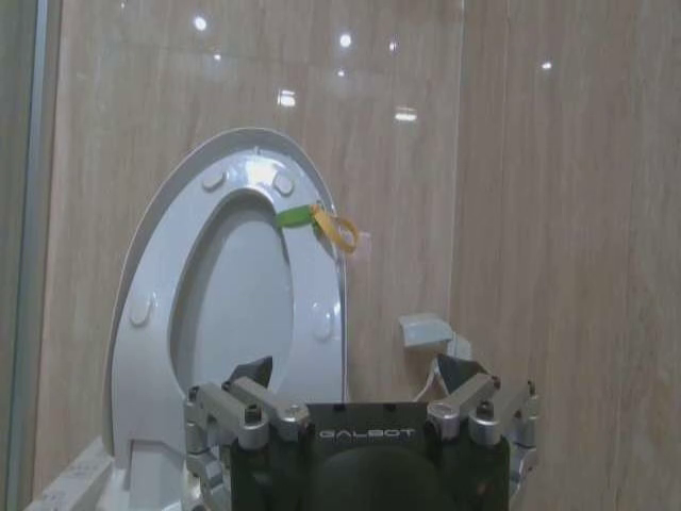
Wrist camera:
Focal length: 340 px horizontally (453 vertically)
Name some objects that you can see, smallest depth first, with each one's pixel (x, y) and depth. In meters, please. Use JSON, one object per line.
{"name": "green and yellow strap", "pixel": [315, 215], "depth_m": 0.593}
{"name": "white toilet", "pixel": [211, 284], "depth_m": 0.629}

